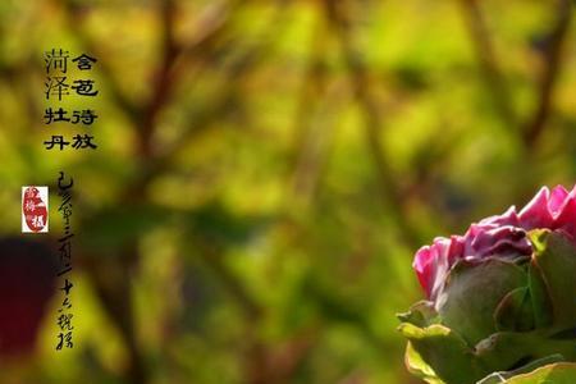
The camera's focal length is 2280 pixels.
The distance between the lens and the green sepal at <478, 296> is 0.60 m.
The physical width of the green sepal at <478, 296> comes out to 0.02 m.
